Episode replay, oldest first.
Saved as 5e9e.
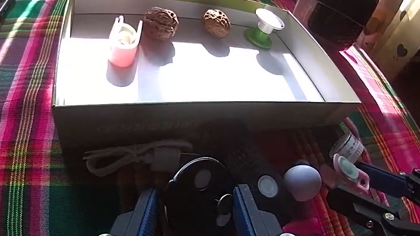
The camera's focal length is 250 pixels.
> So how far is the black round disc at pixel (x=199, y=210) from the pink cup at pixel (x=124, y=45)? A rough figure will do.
120 millimeters.
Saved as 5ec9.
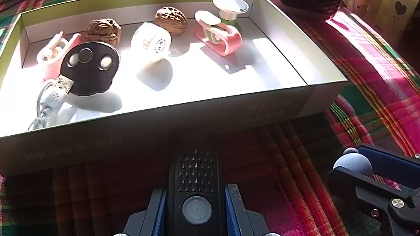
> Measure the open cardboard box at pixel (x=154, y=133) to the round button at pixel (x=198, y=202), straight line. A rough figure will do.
46 millimeters.
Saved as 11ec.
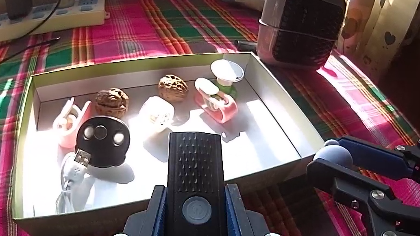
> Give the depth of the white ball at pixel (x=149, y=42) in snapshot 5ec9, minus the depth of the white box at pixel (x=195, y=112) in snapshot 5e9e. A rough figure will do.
42 millimeters.
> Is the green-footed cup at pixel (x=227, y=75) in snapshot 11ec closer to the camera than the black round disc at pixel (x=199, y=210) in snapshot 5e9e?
No.
